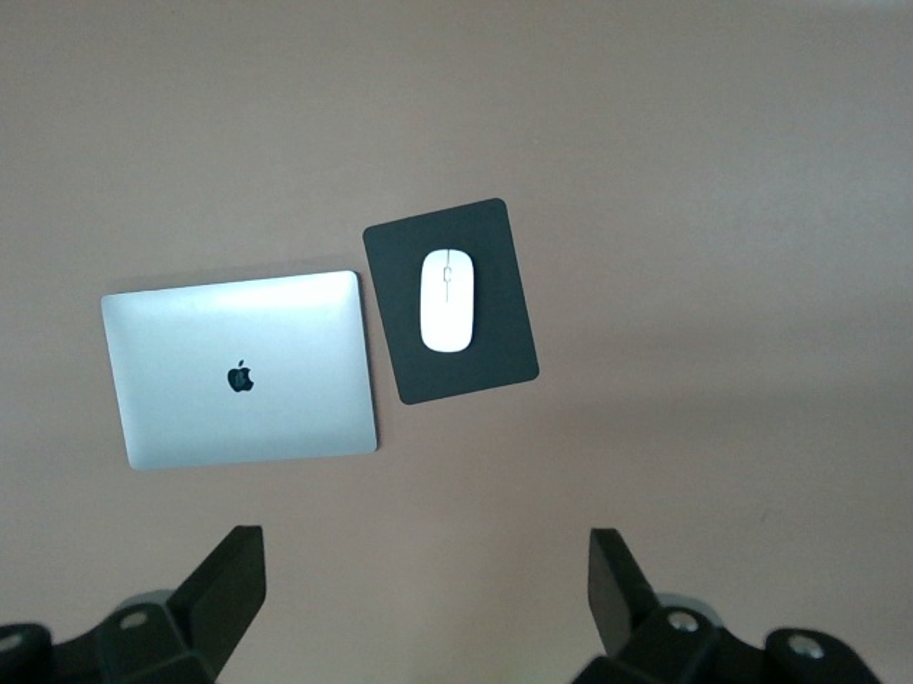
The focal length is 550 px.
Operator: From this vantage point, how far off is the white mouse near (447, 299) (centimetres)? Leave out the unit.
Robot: 60.9
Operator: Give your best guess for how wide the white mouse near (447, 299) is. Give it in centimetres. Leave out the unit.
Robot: 6.0
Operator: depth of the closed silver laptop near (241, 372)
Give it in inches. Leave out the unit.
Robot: 25.3
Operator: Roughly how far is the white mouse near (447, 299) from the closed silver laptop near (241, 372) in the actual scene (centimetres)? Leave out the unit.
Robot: 25.5
